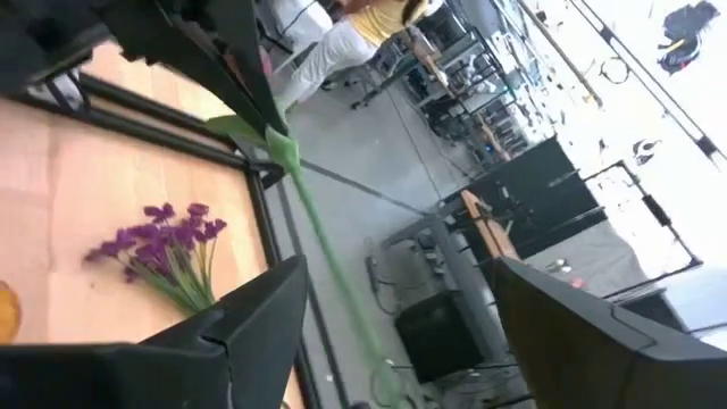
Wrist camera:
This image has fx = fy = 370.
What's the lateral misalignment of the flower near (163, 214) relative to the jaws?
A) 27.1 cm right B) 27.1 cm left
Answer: B
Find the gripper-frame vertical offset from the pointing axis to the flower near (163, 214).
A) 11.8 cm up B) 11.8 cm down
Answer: B
